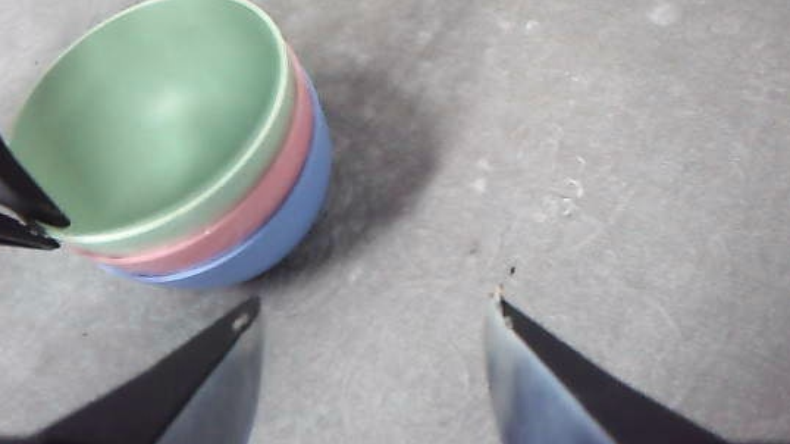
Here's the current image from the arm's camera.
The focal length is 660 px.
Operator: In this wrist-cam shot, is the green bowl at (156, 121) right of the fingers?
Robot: no
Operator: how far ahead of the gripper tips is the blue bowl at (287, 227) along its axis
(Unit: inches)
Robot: 6.9 inches
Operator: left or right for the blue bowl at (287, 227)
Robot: left
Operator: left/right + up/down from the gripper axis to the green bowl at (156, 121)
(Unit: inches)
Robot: left by 5.1 inches / down by 1.3 inches
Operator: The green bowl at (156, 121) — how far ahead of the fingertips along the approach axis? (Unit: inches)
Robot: 10.3 inches
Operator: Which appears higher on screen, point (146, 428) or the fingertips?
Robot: the fingertips
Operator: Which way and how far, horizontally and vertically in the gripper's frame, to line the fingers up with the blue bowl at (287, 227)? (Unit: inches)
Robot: left by 1.7 inches / down by 2.4 inches
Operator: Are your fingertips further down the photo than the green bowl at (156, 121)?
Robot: yes
